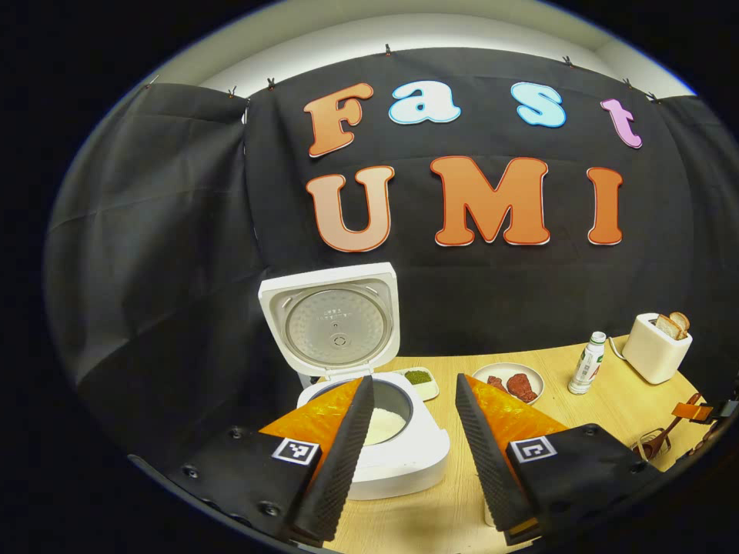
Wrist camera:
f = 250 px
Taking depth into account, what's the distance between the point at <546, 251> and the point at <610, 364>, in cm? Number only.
46.2

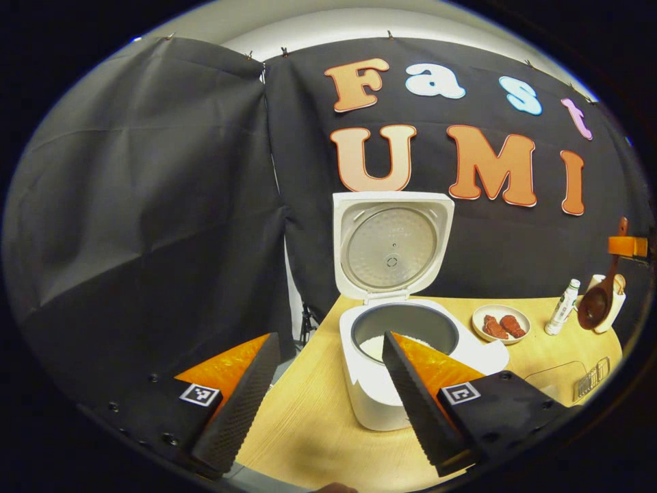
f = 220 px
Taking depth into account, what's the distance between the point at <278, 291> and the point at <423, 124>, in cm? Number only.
100.0

